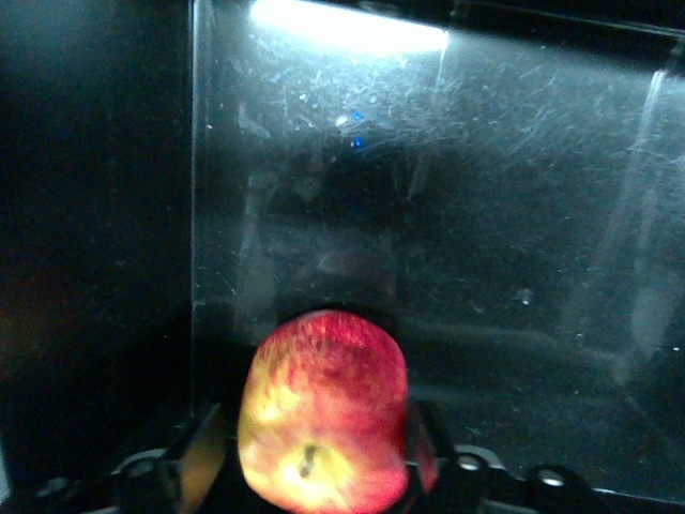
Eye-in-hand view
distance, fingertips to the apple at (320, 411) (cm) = 3.3
